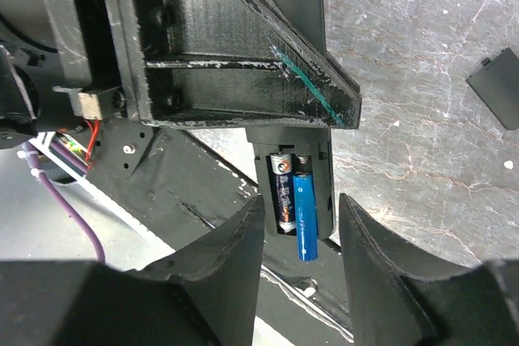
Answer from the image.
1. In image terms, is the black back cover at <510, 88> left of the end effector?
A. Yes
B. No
B
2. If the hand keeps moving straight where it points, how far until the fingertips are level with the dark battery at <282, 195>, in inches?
0.3 in
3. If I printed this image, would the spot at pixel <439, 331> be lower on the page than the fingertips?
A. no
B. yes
B
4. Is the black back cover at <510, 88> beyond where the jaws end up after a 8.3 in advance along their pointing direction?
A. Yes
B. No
B
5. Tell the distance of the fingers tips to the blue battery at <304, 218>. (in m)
0.012 m
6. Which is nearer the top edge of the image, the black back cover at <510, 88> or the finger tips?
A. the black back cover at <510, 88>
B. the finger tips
A
